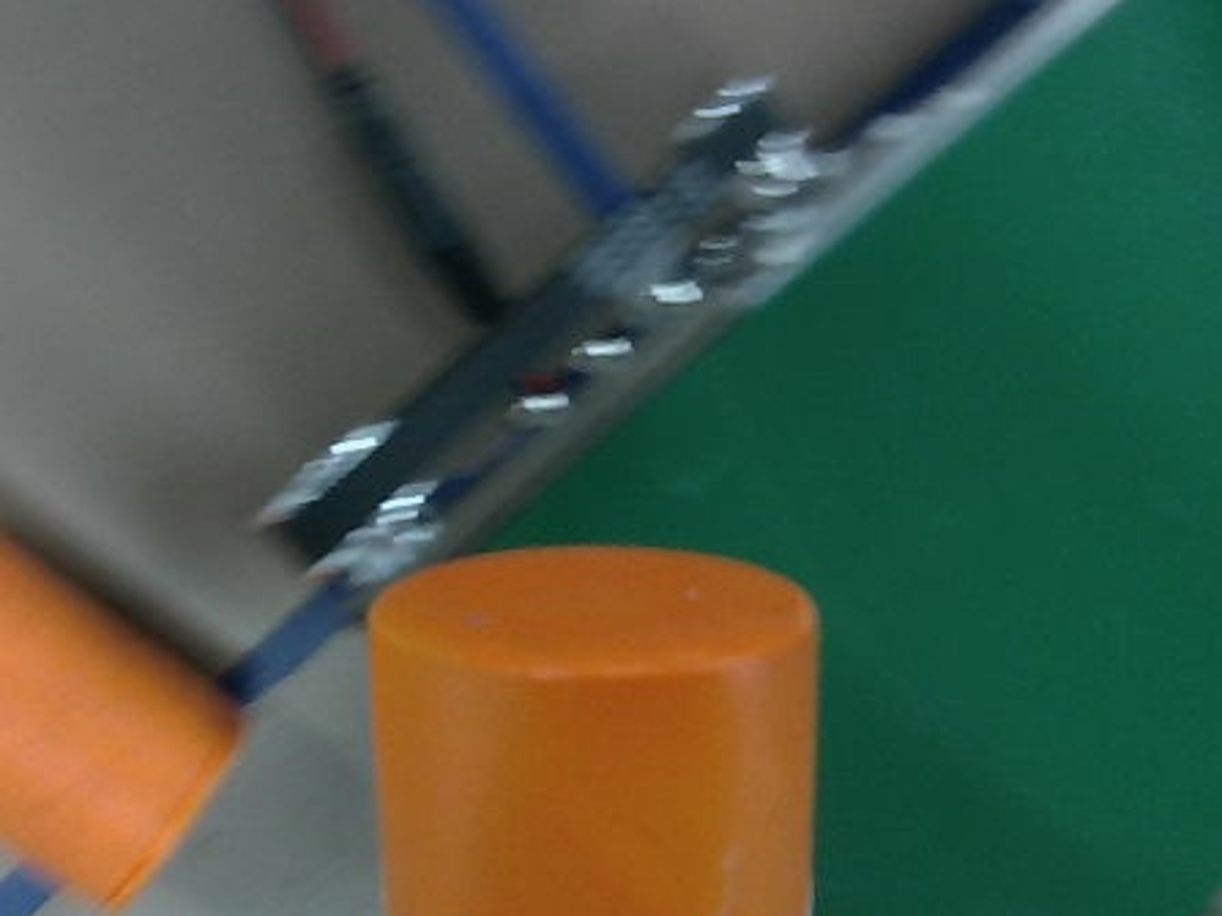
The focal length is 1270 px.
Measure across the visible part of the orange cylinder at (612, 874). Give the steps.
True size ≈ 4.3 cm
Edges: (384, 874), (810, 874)
Size in the image = 810 − 384 = 426 px
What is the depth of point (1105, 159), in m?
0.219
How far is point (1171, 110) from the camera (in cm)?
22.0
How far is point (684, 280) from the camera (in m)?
0.227
